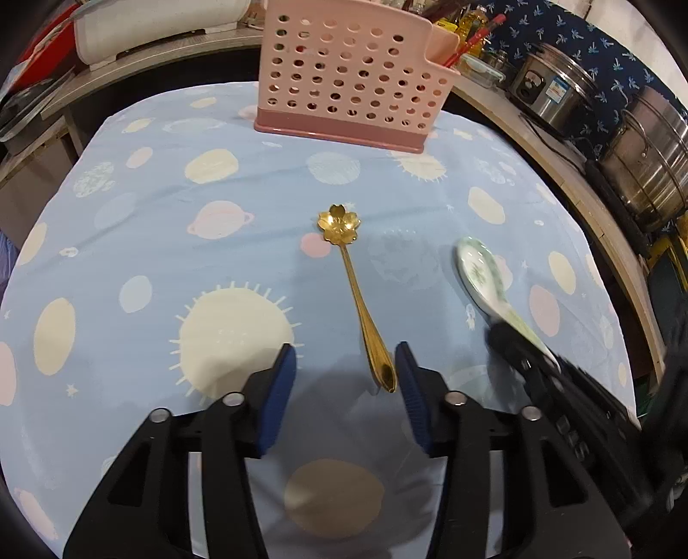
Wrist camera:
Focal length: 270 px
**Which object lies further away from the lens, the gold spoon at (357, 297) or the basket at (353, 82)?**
the basket

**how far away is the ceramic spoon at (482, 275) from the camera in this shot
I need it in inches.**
7.1 inches

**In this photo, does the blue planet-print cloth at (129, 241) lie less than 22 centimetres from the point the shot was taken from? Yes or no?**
yes

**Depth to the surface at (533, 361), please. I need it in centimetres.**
11.2 centimetres

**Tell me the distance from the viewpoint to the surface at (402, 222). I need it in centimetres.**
19.3 centimetres

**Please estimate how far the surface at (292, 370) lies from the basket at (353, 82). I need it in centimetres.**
22.8 centimetres

